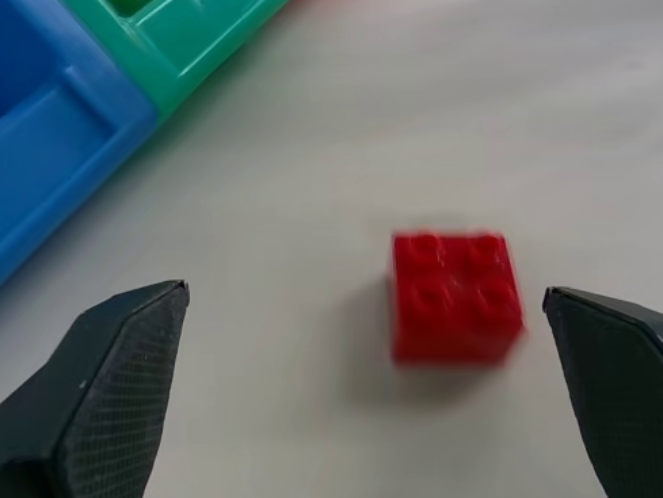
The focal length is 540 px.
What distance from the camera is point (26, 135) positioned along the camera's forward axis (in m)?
0.140

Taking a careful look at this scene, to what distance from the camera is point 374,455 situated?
0.126 metres

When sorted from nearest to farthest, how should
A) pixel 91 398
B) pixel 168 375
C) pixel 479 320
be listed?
pixel 91 398, pixel 168 375, pixel 479 320

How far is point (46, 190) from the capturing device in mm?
139

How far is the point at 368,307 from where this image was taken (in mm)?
157

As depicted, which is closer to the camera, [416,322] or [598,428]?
[598,428]

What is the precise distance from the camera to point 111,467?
0.066 meters

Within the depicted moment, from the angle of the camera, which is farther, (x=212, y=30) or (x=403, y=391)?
(x=212, y=30)

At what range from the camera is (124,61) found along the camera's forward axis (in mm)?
160

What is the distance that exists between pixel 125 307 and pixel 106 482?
0.085 feet

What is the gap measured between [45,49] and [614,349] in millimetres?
158

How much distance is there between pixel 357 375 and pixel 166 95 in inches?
4.10

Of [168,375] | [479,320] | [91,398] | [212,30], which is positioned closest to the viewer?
[91,398]

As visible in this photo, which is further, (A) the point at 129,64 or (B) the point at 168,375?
(A) the point at 129,64

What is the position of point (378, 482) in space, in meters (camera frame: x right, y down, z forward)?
(0.011, 0.053, 0.119)

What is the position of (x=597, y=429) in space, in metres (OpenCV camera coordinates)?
(0.042, 0.028, 0.082)

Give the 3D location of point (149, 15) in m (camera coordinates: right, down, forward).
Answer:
(-0.058, -0.074, 0.172)

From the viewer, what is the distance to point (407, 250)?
0.143 meters

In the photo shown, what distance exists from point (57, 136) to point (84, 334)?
9.3 centimetres

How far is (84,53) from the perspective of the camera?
0.153 m

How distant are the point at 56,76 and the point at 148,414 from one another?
0.114m

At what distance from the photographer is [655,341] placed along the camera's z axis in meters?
0.071
